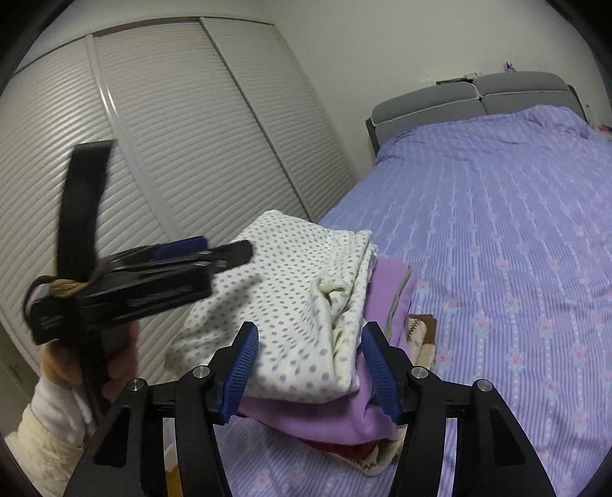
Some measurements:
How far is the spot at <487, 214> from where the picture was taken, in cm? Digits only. 39.9
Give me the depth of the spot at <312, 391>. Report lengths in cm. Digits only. 11.0
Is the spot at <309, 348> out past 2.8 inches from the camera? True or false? True
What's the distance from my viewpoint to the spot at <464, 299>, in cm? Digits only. 28.6
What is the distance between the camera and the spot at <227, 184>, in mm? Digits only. 1151
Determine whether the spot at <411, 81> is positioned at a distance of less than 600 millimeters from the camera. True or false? False
